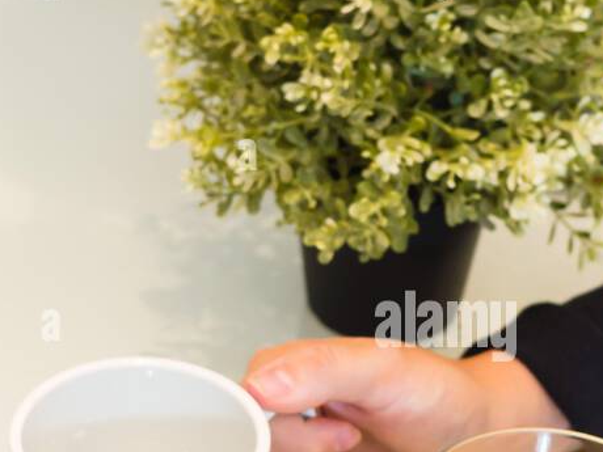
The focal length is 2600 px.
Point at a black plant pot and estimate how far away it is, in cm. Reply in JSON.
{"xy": [392, 275], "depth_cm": 104.4}
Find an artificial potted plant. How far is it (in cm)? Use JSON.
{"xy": [407, 51], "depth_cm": 97.8}
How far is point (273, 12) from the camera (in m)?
0.993
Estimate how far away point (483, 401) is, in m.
0.994
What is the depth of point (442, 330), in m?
1.075
